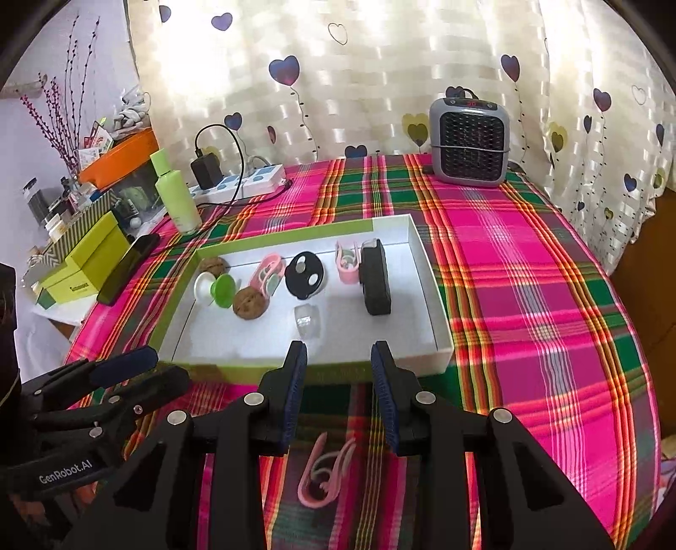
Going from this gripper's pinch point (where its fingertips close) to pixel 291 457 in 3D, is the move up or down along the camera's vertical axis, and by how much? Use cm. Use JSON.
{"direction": "down", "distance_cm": 7.7}

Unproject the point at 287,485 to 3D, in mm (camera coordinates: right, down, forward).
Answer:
(-31, 129, 128)

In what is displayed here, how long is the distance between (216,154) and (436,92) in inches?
20.33

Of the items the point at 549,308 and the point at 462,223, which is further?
the point at 462,223

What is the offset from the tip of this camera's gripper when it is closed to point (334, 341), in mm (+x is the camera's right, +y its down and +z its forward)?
(-2, 9, 71)

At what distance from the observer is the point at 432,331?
187mm

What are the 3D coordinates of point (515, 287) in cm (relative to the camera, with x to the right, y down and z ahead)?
(16.6, 0.3, 20.0)

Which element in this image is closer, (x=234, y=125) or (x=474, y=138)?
(x=474, y=138)

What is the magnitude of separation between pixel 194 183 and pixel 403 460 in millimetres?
709

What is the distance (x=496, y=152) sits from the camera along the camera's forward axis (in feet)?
0.90

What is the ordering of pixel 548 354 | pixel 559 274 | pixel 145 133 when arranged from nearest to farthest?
pixel 548 354 → pixel 559 274 → pixel 145 133

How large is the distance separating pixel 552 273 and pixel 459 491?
0.26 metres

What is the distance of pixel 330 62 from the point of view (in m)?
0.35

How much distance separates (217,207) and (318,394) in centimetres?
40.2

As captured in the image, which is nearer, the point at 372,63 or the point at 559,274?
the point at 559,274

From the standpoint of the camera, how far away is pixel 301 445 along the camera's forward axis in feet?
0.48

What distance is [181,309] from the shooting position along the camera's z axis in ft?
0.78

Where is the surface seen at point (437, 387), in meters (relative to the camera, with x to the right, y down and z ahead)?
(0.069, 0.070, 0.157)

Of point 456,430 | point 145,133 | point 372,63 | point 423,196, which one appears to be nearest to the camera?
point 456,430

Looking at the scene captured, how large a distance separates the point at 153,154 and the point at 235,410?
0.40 m

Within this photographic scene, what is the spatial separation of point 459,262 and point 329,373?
0.16m

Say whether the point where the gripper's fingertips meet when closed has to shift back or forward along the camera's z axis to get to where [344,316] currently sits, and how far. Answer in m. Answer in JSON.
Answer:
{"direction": "forward", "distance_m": 0.086}

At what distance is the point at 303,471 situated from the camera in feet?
0.44

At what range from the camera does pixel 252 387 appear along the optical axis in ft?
0.59

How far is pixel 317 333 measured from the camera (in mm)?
208

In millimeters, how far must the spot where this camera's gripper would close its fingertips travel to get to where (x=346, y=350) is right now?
65

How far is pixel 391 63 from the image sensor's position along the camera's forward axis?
35.8 cm
